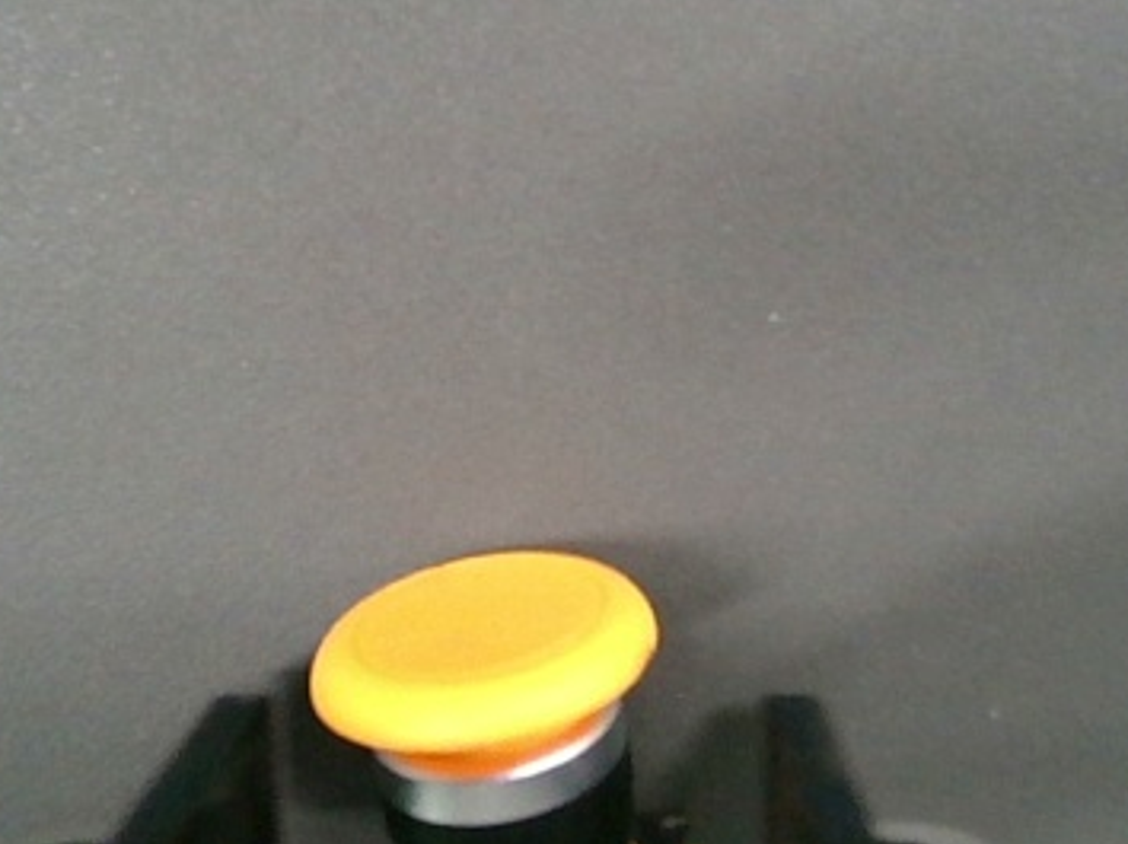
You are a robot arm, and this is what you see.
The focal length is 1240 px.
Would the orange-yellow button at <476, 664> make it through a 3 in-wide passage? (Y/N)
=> Y
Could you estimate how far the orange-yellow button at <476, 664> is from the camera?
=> Approximately 13.3 cm
